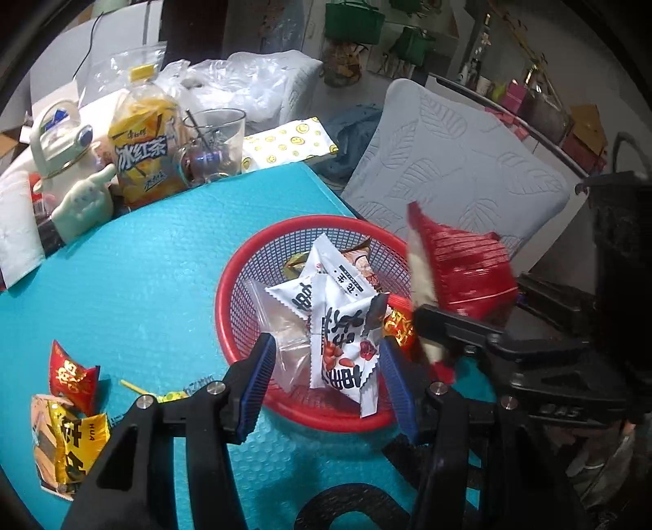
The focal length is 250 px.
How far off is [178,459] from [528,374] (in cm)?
21.9

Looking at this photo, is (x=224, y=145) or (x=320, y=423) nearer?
(x=320, y=423)

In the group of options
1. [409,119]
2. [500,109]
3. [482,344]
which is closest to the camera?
[482,344]

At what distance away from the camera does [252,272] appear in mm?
189

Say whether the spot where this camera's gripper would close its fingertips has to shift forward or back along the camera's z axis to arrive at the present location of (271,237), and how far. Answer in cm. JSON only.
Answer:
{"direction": "forward", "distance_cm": 7.1}

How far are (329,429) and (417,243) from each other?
0.11m

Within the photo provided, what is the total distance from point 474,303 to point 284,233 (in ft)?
0.51

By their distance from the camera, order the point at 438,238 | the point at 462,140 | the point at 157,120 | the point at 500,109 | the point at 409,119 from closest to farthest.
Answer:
the point at 438,238
the point at 157,120
the point at 462,140
the point at 409,119
the point at 500,109

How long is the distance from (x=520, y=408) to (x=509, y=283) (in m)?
0.08

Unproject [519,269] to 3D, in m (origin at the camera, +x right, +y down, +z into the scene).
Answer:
(1.215, -0.041, 1.221)

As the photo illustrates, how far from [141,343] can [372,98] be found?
2280mm

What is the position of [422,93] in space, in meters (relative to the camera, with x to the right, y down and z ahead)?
(0.218, -0.406, 0.417)

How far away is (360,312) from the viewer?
0.407 feet

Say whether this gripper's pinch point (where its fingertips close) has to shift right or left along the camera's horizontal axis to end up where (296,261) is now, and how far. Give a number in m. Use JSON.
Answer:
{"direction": "left", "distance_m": 0.022}

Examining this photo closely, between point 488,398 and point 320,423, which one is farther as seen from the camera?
point 488,398

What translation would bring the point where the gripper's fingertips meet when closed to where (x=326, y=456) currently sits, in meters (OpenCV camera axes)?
(0.001, 0.100, 0.022)

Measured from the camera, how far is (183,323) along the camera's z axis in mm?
192

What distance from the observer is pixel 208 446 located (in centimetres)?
5.0

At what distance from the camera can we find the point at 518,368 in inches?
2.92

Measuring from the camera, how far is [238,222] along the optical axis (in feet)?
0.87

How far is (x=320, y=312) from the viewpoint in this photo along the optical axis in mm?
132

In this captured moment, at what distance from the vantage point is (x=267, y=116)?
1.446 feet

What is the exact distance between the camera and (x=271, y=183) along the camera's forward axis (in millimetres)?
310

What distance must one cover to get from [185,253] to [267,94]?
1.334 ft

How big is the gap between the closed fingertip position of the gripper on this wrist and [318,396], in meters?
0.04

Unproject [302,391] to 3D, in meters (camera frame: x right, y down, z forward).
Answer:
(-0.014, 0.071, 0.143)

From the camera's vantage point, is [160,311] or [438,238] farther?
[160,311]
